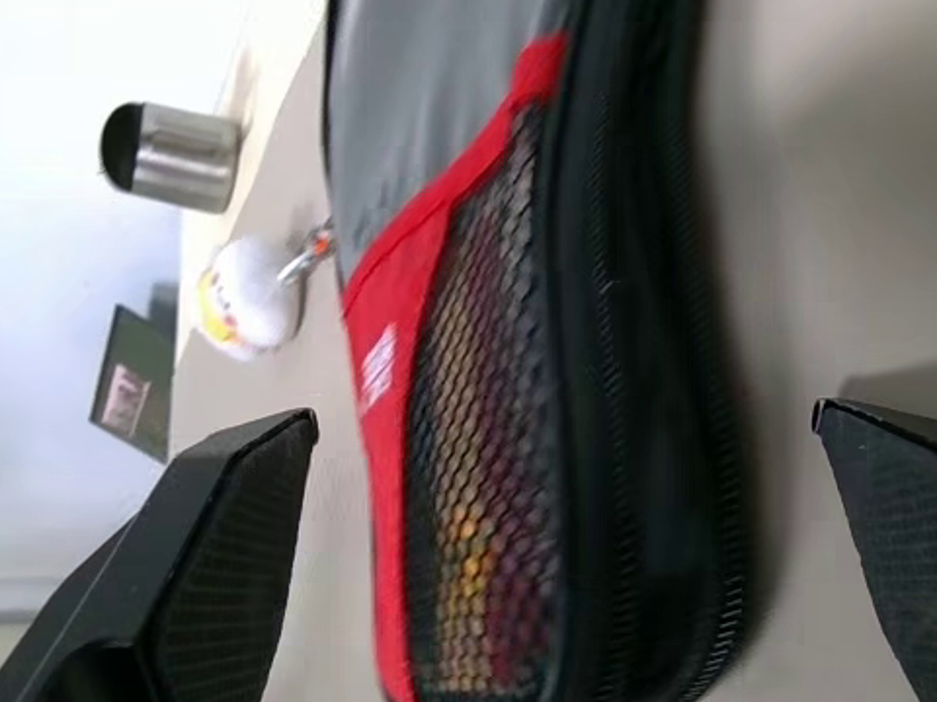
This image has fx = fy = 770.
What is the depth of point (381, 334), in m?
0.17
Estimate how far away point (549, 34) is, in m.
0.12
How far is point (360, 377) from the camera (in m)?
0.18
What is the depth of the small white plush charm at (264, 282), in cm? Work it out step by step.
True size ~ 4.2 cm
Edges: (213, 261), (302, 299)
Size in pixels = sqrt((302 - 213)**2 + (299 - 261)**2) = 97 px
Depth = focal length * true size / size in pixels = 770 * 4.2 / 97 = 33.3 cm
